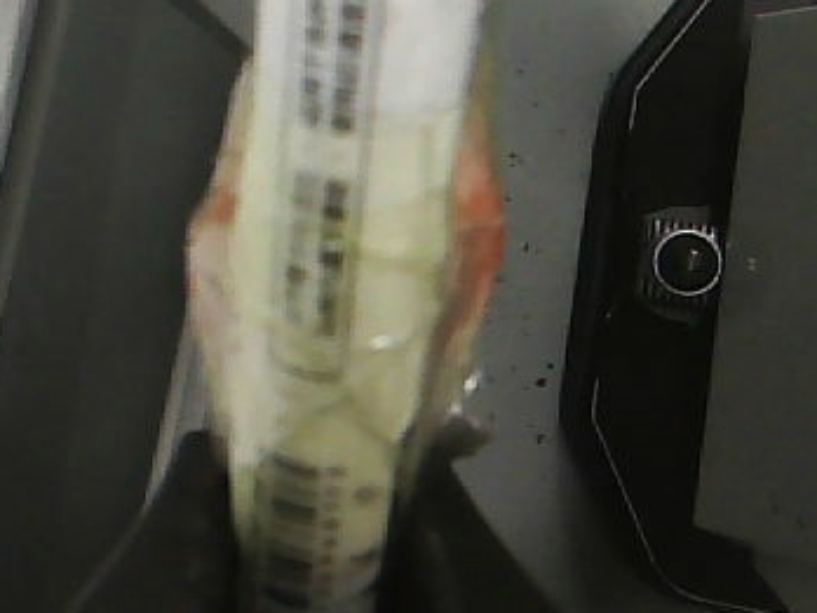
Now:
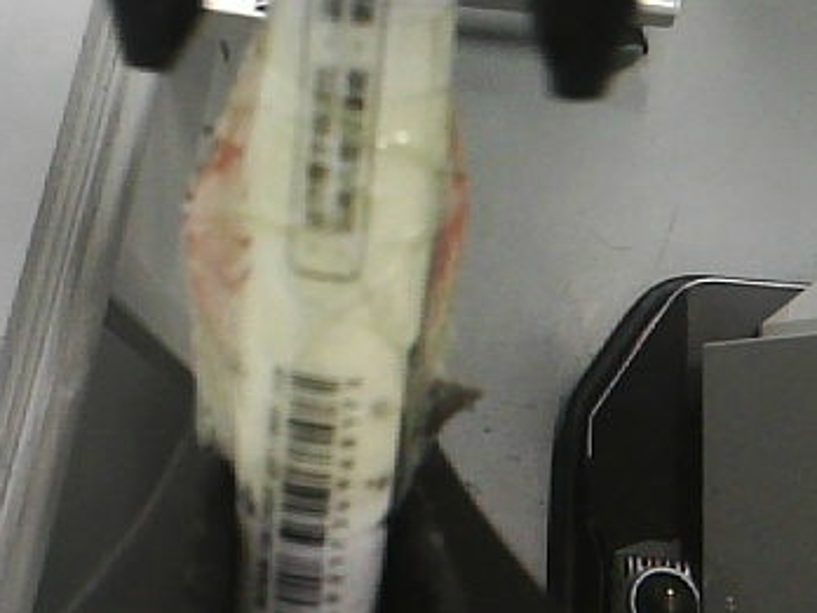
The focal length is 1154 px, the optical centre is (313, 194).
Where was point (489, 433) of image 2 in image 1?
[537, 107]
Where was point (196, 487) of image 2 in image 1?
on the gripper
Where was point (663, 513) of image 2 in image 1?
[698, 179]
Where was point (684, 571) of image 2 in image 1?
[709, 234]
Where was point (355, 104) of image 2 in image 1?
moved
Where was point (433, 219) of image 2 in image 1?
moved
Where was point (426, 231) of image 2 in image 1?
moved
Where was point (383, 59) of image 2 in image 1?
moved
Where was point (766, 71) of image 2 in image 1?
out of view
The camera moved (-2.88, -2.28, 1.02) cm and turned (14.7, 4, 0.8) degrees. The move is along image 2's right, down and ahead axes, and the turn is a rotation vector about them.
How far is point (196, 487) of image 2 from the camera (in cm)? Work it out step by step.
Same point in image 1: it moves with the camera, so can't triangulate
Depth by eye: about 9.9 cm
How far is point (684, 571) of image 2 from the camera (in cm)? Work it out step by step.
Same point in image 1: (709, 234)
Lens distortion: small
Without the rotation = (709, 234) rotated by (-14.7, -4, -0.8) degrees = (638, 531)
Parallax in x = 638 - 684 = -46 px
Pixels from centre = 638 - 313 = 325 px
Depth = (focal length * move right - pixels from centre * move ahead) / parallax = (1154 * (-2.88) - 325 * 1.02) / (-46) = (-3323.52 - 331.5) / (-46) = -3655.02 / (-46) = 79.5 cm
